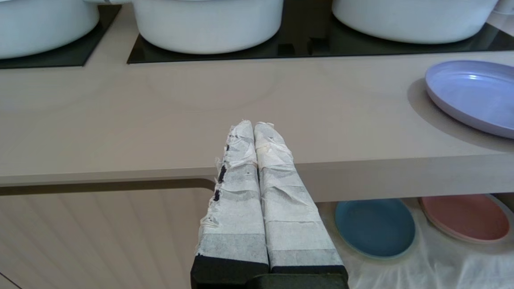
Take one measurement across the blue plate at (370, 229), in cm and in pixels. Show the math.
True span ≈ 18.6 cm
Endpoints: (339, 231), (415, 227)
Apparent span = √((415 - 339)² + (231 - 227)²) = 76 px
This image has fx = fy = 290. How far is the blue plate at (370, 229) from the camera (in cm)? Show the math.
Distance = focal length × true span / apparent span = 290 × 18.6 / 76 = 71.0 cm
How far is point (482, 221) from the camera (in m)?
0.743
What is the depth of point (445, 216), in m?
0.758
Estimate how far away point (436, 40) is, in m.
0.567
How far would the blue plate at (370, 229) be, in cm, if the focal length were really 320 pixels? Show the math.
Distance = focal length × true span / apparent span = 320 × 18.6 / 76 = 78.3 cm
